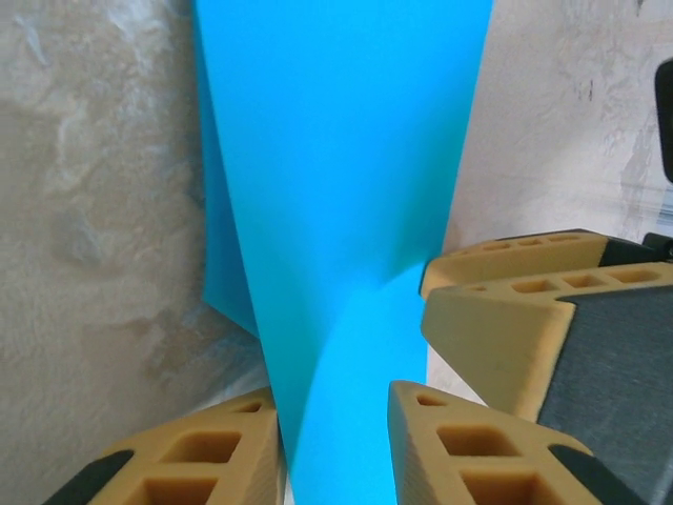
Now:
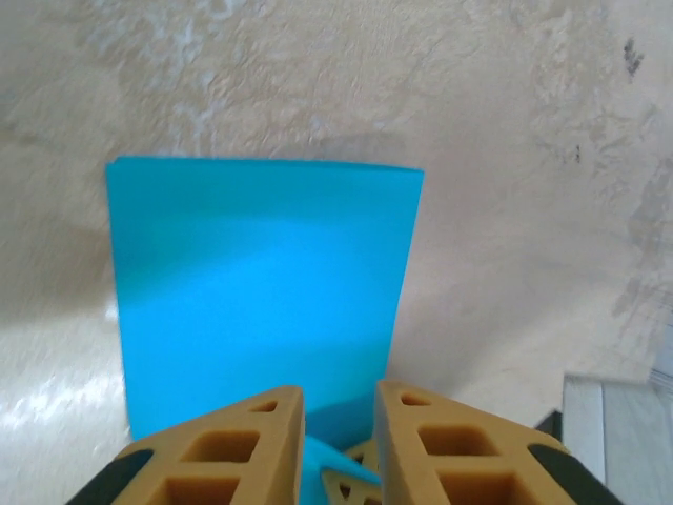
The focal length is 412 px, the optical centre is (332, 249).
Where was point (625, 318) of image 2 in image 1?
hidden
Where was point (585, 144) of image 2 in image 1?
[597, 80]
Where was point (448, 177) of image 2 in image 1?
[480, 97]
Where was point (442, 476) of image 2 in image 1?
on the gripper
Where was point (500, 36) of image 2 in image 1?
out of view
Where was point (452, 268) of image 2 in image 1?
[478, 212]
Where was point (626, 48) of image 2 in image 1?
out of view
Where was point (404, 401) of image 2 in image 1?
on the gripper
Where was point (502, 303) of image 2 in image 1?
hidden
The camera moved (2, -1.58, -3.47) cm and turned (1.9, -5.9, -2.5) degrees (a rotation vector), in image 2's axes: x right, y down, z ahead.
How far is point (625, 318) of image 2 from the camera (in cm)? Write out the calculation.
Same point in image 1: hidden, so can't triangulate
Depth ≈ 39.8 cm
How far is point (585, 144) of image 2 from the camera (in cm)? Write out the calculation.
Same point in image 1: (597, 80)
Lens distortion: small
Corrected for the turn = (597, 80) rotated by (-1.9, 5.9, 2.5) degrees = (665, 97)
Disparity in x = 665 − 585 = 80 px
Pixels from centre = 665 − 332 = 333 px
Depth = (focal length × move right − pixels from centre × move ahead) ÷ disparity = (412 × 2 − 333 × (-3.47)) ÷ 80 = (824 − (-1155.51)) ÷ 80 = 1979.51 ÷ 80 = 24.7 cm
